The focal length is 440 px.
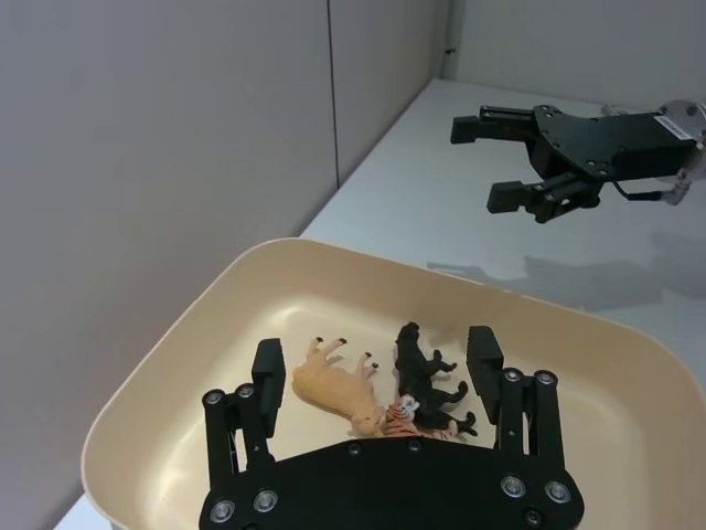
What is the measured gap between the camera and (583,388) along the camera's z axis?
360 millimetres

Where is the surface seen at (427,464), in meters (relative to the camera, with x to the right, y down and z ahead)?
(0.020, 0.053, 0.115)

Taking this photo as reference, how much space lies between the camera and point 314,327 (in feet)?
1.34

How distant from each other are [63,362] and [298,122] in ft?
0.97

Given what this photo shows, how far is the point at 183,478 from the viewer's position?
296mm

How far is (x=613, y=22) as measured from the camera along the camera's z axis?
0.76 metres

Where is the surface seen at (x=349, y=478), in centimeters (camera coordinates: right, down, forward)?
(-0.1, 5.5, 11.3)

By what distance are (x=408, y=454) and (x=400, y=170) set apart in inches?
22.17

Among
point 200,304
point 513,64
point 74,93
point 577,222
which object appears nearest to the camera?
point 74,93

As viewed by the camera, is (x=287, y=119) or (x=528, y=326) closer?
(x=528, y=326)

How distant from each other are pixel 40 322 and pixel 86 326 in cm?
3.2

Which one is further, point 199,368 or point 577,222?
point 577,222

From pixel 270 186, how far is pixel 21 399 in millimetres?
262

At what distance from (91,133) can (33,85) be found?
0.118 ft

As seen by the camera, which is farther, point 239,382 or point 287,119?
point 287,119

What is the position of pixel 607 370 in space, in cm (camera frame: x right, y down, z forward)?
(20.4, 8.3, 34.4)

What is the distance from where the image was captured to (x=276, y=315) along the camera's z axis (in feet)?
1.35

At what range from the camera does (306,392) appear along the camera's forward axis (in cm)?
34.9

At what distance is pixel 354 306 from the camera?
423 millimetres

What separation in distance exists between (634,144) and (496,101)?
25.71 inches

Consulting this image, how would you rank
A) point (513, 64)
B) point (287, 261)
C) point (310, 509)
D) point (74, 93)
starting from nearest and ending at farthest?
point (310, 509) < point (74, 93) < point (287, 261) < point (513, 64)

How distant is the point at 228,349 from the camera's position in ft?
1.19

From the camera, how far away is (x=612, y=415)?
1.120 ft
